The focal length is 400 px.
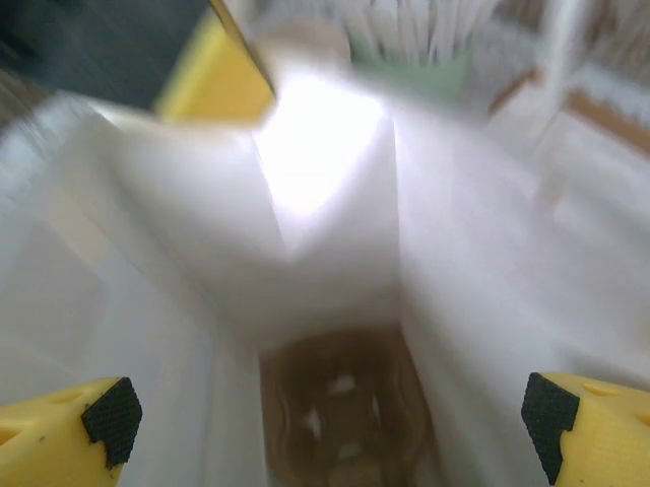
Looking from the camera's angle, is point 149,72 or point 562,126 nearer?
point 149,72

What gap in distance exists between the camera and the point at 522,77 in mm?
424

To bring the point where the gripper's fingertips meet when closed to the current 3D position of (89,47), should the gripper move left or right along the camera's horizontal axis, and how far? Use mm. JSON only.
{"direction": "left", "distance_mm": 69}

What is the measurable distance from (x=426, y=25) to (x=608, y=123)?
25.8 cm

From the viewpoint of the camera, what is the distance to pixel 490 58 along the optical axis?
1.647 ft

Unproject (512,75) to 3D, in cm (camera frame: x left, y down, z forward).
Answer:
(-22.9, -20.8, 48.7)

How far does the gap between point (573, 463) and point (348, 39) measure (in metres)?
0.31

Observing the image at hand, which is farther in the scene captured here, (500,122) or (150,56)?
(500,122)

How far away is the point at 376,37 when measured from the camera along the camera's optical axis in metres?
0.28

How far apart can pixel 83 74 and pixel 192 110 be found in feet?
0.10

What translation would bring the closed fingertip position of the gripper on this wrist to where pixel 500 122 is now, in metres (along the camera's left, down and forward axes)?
(-0.177, -0.161, 0.315)

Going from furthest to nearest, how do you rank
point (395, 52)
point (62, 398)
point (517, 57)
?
point (517, 57)
point (395, 52)
point (62, 398)

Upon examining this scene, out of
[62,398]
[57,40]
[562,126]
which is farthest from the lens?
[562,126]

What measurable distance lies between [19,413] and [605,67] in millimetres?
628

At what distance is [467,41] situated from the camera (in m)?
0.29

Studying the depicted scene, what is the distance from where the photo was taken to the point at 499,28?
1.720 ft

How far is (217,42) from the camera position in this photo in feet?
0.38

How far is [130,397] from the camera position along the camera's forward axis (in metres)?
0.09

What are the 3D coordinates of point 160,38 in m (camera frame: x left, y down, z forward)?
(0.048, -0.059, 0.113)

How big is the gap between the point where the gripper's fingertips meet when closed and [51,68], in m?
0.12

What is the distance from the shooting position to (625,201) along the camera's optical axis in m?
0.36

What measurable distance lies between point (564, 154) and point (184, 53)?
38.7 cm

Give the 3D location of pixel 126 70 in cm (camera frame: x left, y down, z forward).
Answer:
(6.0, -5.1, 11.6)

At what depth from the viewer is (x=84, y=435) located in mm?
75

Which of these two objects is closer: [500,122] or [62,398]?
[62,398]

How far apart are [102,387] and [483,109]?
1.446 ft
